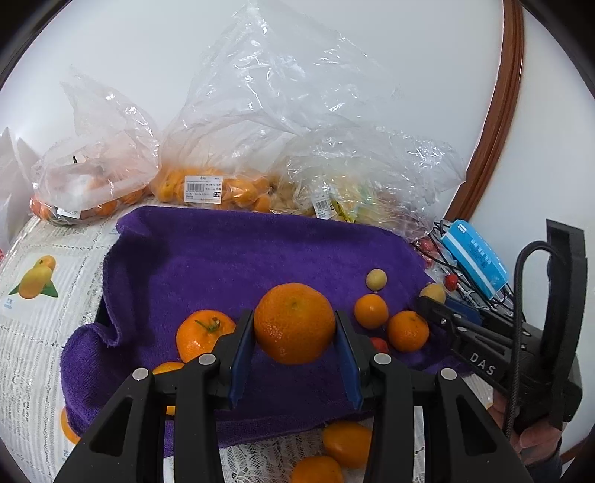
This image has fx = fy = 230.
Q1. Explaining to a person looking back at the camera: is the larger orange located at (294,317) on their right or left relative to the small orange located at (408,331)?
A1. Right

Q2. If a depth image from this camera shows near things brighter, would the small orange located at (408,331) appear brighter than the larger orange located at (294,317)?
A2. No

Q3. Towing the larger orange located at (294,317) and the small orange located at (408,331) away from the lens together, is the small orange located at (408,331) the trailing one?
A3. No

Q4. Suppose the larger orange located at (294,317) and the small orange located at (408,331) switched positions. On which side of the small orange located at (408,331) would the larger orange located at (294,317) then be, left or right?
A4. Right

